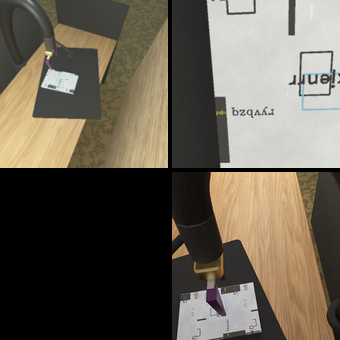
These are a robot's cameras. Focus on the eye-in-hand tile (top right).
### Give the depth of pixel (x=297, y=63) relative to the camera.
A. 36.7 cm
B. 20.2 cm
B

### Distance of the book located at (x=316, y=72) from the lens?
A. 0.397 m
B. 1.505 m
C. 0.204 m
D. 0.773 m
C

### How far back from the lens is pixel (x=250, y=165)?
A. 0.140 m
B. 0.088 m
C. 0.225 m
C

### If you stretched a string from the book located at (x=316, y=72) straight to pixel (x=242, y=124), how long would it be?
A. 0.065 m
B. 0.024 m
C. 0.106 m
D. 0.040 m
A

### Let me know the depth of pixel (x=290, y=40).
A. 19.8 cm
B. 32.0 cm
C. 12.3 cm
A

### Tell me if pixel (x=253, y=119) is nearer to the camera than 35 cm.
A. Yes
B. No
A

